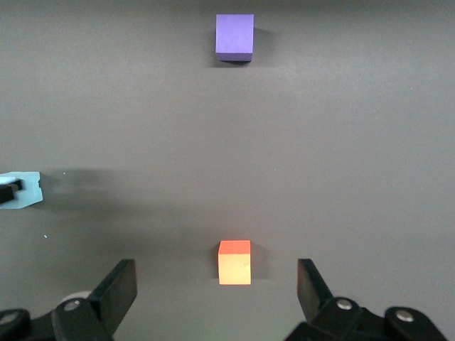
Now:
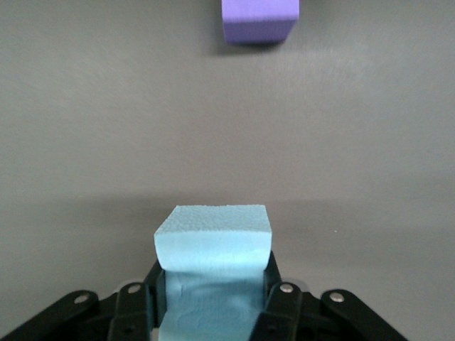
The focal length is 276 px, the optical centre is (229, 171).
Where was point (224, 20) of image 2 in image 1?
[216, 51]
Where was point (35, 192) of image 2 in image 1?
[108, 136]
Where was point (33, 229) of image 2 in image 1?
[105, 158]
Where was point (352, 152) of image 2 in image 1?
[285, 125]
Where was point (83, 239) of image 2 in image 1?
[132, 165]
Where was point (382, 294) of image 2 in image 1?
[300, 209]
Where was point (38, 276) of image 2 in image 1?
[105, 185]
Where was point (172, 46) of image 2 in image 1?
[190, 60]
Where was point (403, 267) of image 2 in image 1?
[312, 194]
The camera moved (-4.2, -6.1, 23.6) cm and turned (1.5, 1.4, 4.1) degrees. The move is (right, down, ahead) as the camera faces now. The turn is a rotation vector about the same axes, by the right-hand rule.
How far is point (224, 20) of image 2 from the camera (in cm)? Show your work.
Match in image 1: (216, 51)
Lens distortion: small
Without the rotation = (216, 51) rotated by (-1.5, -1.4, -4.1) degrees = (201, 61)
Disparity in y = 61 - 20 = 41 px
Pixels from centre = 61 - 171 = -110 px
Depth = (focal length * move down - pixels from centre * move ahead) / disparity = (276 * (-6.1) - (-110) * 23.6) / 41 = (-1683.6 - (-2596)) / 41 = 912.4 / 41 = 22.3 cm
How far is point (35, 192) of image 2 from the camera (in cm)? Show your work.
Match in image 1: (108, 136)
Lens distortion: small
Without the rotation = (108, 136) rotated by (-1.5, -1.4, -4.1) degrees = (98, 152)
Disparity in x = 98 - 35 = 63 px
Pixels from centre = 98 - 229 = -131 px
Depth = (focal length * move right - pixels from centre * move ahead) / disparity = (276 * (-4.2) - (-131) * 23.6) / 63 = (-1159.2 - (-3091.6)) / 63 = 1932.4 / 63 = 30.7 cm
